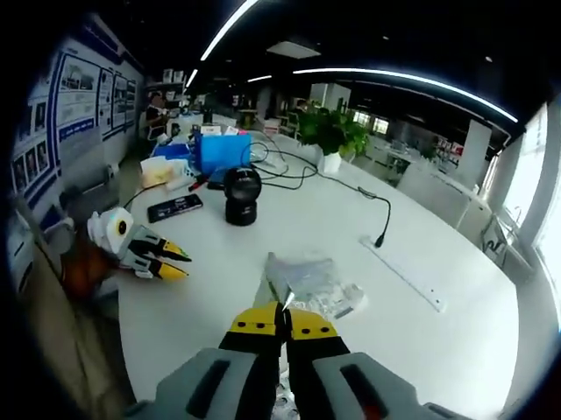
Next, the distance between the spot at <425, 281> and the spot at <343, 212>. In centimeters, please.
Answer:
Measured point to point, the spot at <425, 281> and the spot at <343, 212> are 33.6 cm apart.
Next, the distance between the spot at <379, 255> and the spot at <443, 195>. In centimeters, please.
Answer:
Measured point to point, the spot at <379, 255> and the spot at <443, 195> are 71.2 cm apart.
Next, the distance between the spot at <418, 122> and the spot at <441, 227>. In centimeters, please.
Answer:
Measured point to point, the spot at <418, 122> and the spot at <441, 227> are 505.5 cm apart.
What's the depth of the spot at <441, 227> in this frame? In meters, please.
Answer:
The spot at <441, 227> is at a depth of 0.636 m.
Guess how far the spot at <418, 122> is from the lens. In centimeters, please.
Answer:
The depth of the spot at <418, 122> is 381.1 cm.
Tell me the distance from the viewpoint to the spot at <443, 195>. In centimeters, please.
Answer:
The spot at <443, 195> lies at roughly 75.4 cm from the camera.
